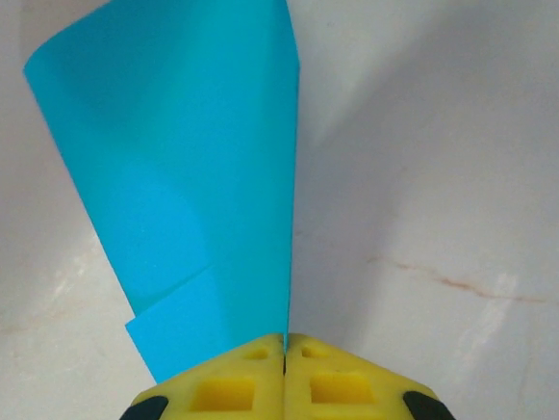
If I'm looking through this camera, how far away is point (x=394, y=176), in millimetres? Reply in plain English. The z-distance from the camera to point (x=394, y=176) is 128mm.
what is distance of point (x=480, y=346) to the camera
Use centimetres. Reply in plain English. The range from the camera to point (x=480, y=346) is 11.4cm.
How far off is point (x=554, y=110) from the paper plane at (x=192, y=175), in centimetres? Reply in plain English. The direct distance between the paper plane at (x=192, y=175) and point (x=554, y=110) works out to 12.9cm.
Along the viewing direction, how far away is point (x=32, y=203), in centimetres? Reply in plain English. Point (x=32, y=203) is at a depth of 12.8cm.
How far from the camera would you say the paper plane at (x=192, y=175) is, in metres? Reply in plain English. Measured from the camera, the paper plane at (x=192, y=175) is 0.130m away.
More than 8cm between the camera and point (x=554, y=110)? yes
